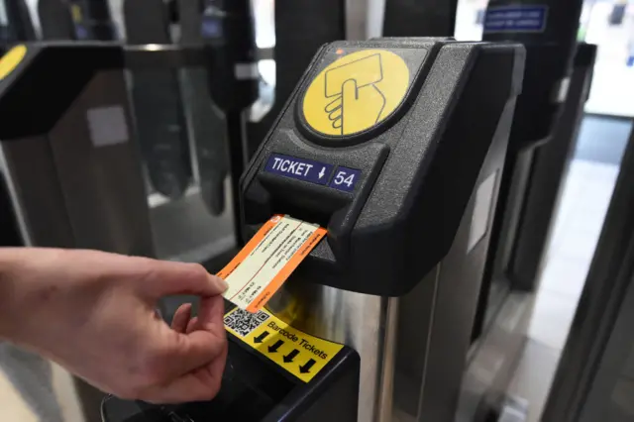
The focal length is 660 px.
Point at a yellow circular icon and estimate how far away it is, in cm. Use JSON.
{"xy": [356, 92], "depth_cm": 48.3}
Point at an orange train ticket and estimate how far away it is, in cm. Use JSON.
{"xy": [268, 261], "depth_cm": 46.2}
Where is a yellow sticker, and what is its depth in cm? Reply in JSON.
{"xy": [281, 342], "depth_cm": 49.3}
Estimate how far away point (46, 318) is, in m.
0.39
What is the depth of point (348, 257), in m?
0.45
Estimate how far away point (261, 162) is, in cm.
50.4
